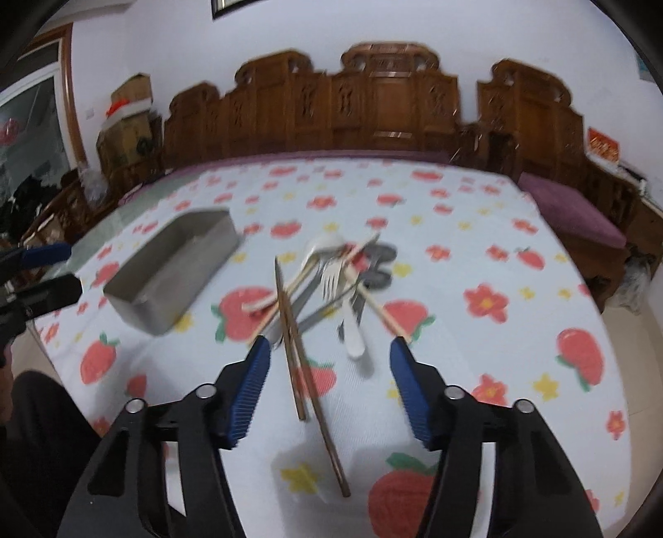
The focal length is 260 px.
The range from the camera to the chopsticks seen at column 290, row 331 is 239 mm.
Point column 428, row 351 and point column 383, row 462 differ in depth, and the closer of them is point column 383, row 462.
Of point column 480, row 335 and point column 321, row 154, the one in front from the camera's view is point column 480, row 335.
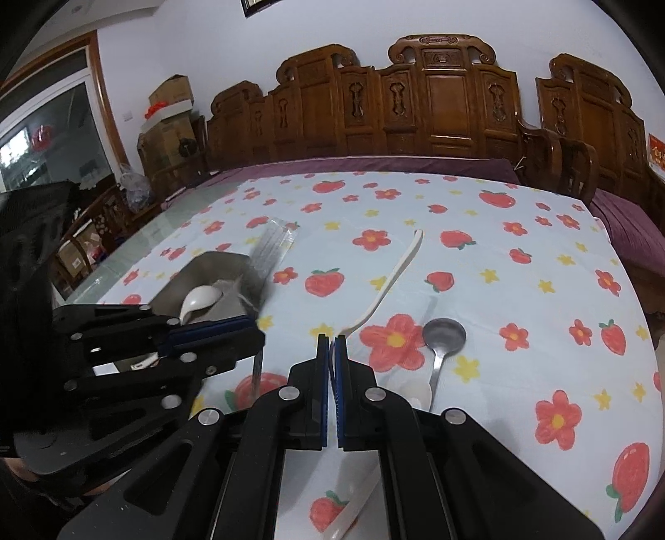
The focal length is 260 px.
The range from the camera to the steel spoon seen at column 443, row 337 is 219 mm.
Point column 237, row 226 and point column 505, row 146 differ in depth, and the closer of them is point column 237, row 226.
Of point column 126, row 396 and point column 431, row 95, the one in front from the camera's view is point column 126, row 396.
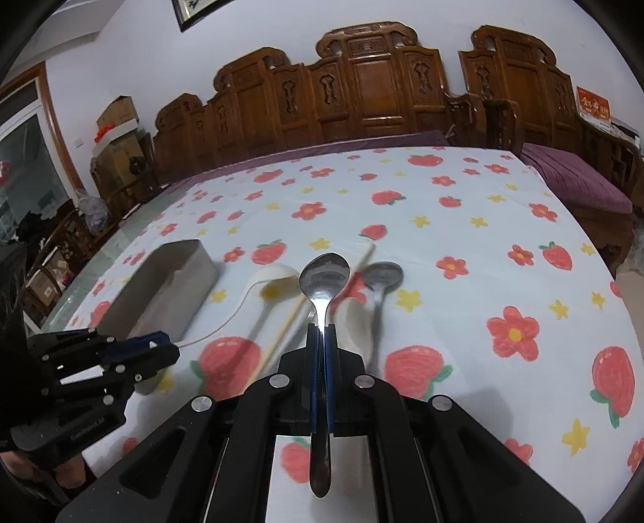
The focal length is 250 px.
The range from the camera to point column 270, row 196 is 484 mm.
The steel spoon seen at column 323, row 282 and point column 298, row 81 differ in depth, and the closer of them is the steel spoon seen at column 323, row 282.
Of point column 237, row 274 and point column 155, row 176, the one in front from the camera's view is point column 237, row 274.
